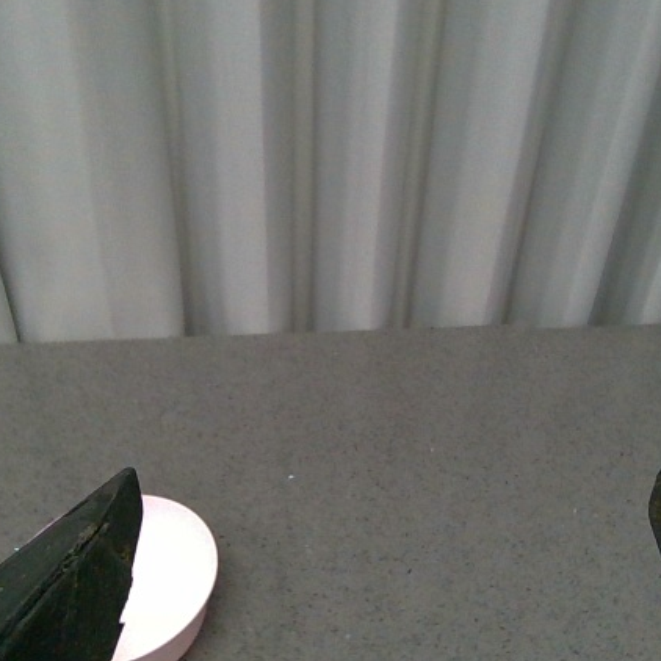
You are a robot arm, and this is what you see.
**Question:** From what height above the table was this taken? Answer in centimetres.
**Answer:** 35.2cm

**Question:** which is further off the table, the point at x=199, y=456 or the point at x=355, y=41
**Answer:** The point at x=355, y=41

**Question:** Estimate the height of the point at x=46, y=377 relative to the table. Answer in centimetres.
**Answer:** 0.0cm

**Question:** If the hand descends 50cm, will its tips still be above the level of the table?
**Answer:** Nope

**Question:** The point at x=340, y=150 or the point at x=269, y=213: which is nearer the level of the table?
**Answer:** The point at x=269, y=213

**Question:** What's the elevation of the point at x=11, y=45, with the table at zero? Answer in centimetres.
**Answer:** 29.3cm

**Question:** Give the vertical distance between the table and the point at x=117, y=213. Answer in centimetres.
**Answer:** 14.4cm

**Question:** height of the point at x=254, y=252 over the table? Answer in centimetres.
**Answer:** 9.5cm

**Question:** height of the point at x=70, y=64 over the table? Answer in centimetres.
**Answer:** 28.0cm

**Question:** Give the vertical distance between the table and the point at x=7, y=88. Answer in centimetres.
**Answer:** 25.8cm

